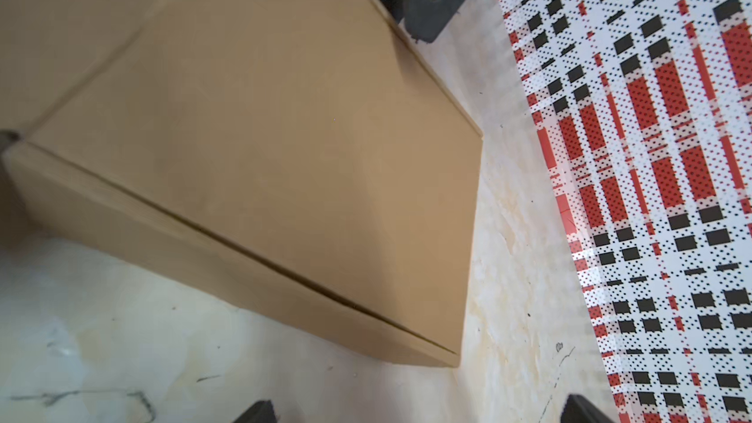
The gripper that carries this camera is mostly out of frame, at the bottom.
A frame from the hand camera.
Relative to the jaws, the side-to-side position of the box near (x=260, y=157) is 1.9 inches to the left.
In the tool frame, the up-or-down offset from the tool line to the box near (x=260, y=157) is 2.7 inches up.
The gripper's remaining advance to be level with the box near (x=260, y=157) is 1.5 inches.
